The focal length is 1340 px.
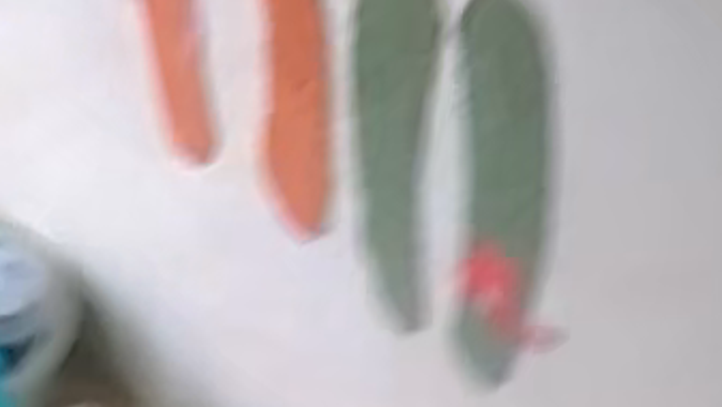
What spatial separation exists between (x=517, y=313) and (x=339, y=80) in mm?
226

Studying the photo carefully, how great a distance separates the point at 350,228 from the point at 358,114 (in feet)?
0.414

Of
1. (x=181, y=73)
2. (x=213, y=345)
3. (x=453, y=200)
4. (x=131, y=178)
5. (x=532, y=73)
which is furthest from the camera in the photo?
(x=131, y=178)

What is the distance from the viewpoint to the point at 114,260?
1.751m

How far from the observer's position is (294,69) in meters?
1.081

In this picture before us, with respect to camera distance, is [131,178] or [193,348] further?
[131,178]

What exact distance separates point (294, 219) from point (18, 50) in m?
0.817

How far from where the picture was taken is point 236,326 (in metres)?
1.356

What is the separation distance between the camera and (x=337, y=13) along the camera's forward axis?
3.245ft

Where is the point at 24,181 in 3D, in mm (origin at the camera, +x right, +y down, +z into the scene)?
(-442, -31, 1843)

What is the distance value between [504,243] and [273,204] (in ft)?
1.003

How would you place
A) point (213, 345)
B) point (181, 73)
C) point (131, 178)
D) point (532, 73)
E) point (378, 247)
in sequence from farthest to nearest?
point (131, 178) → point (213, 345) → point (181, 73) → point (378, 247) → point (532, 73)

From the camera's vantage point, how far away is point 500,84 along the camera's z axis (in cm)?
87.7

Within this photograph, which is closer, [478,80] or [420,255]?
[478,80]

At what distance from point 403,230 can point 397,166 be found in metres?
0.056

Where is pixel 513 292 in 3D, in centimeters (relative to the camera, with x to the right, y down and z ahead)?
(11.0, 6.5, 96.9)

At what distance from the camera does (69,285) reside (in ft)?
4.997

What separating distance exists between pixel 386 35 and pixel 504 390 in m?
0.297

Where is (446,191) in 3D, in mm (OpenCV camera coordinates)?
(62, -8, 970)

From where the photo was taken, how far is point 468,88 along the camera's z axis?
2.947ft

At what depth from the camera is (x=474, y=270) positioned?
98.9 cm

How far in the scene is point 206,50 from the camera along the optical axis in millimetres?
1172

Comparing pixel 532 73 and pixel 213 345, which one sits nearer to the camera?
pixel 532 73
